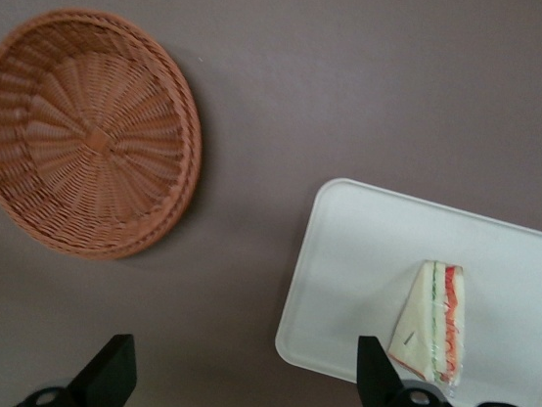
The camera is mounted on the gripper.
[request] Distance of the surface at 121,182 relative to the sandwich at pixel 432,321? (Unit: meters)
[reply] 0.421
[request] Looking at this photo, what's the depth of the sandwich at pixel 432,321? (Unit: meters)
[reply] 0.427
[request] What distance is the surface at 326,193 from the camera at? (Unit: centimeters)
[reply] 47.9
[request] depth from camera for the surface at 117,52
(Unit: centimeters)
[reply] 47.0
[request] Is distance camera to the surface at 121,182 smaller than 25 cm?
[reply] No
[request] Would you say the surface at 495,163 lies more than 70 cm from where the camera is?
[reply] No
